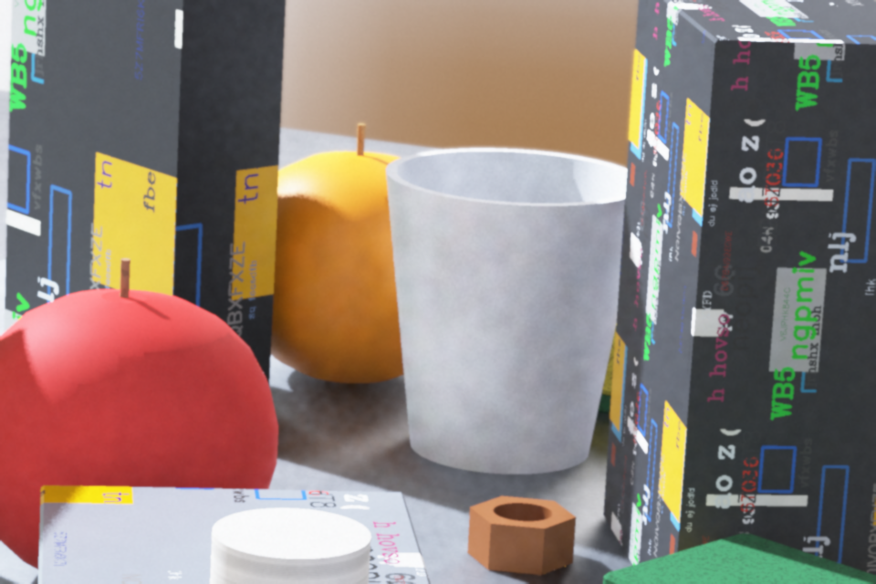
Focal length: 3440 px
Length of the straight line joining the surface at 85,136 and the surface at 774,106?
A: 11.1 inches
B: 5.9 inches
A: 11.1 inches
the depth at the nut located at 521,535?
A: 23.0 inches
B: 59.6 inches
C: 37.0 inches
C: 37.0 inches
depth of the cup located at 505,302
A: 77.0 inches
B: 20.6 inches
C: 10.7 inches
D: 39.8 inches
D: 39.8 inches
